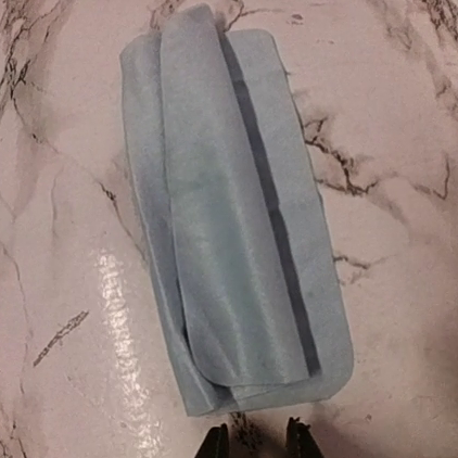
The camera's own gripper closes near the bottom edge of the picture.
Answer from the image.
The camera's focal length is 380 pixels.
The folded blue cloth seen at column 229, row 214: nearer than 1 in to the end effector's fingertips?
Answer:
No
